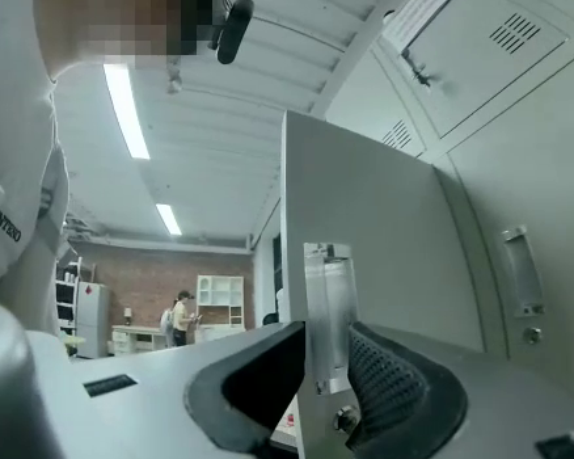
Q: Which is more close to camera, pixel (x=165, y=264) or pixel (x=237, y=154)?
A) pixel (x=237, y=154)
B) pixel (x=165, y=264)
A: A
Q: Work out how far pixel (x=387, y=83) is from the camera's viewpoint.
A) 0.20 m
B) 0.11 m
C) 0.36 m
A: C
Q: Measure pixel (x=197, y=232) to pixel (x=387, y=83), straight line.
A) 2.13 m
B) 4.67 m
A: B
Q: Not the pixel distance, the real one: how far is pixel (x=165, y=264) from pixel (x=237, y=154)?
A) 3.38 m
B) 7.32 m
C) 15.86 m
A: A
